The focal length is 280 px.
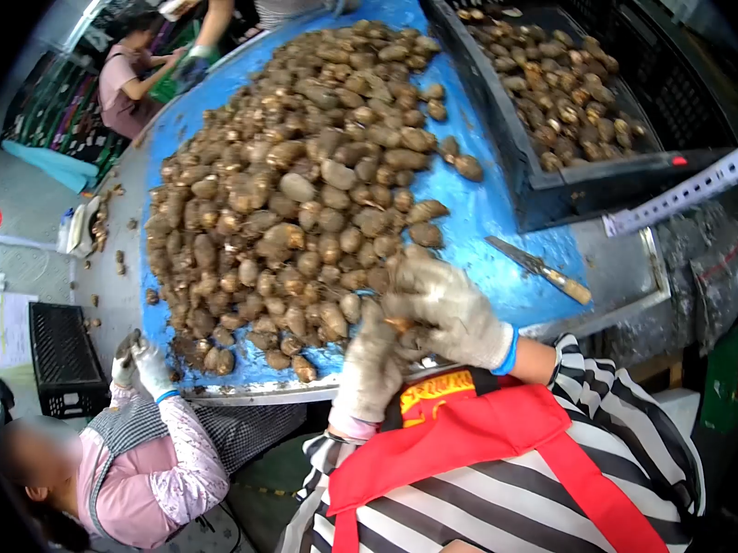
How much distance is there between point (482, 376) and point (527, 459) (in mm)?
160

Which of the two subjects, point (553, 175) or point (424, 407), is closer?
point (553, 175)

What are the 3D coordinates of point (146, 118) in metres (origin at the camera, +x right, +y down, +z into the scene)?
(-1.489, -1.041, 1.205)

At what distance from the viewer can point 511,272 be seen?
0.42 metres

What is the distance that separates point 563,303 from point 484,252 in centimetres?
16.3

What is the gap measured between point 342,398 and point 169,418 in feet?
1.36

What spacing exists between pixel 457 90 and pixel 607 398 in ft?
1.89

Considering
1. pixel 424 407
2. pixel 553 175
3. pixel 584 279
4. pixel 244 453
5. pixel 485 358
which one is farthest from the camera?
pixel 244 453

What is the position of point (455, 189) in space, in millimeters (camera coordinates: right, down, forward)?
(146, -151, 453)

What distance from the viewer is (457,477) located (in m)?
0.18

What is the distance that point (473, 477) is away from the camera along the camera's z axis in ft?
0.57

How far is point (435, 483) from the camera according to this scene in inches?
7.44

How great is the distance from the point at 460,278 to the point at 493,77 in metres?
0.24

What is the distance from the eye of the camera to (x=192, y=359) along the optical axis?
23.73 inches

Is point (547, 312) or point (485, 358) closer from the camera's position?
point (485, 358)

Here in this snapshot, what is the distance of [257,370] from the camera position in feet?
1.75

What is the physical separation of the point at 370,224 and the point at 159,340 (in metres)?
0.71

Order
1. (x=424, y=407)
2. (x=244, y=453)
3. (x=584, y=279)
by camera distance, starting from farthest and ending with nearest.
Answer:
(x=244, y=453) > (x=584, y=279) > (x=424, y=407)

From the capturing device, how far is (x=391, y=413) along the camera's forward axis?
0.34m

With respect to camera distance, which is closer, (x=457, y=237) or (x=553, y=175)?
(x=553, y=175)

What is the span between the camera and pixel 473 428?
200 mm

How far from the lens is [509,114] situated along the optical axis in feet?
0.73

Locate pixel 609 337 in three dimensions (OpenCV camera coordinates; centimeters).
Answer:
(98.3, 25.0, 82.3)
